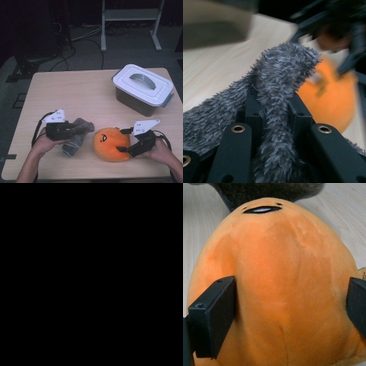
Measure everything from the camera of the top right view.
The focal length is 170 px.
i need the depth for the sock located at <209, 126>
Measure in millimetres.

About 83mm

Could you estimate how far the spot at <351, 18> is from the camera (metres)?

About 0.237m

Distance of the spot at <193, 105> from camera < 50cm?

Yes

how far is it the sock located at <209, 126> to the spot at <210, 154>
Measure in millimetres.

About 23mm

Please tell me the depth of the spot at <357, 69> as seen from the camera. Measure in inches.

About 53.1in

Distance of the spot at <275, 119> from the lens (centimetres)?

About 8.0cm

